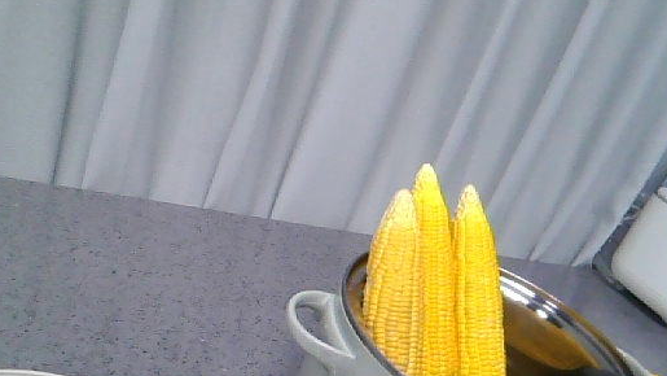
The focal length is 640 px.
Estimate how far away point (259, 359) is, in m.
0.561
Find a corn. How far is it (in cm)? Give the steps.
Position in the image: (479, 307)
Edge pixels: (456, 294), (501, 294)
Span in the image = 501 - 456 = 45 px
Actual span ≈ 3.7 cm
Distance from the camera = focal length × actual span / span in the image = 640 × 3.7 / 45 = 52.6 cm
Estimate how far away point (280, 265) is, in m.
0.719
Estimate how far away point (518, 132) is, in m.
0.882
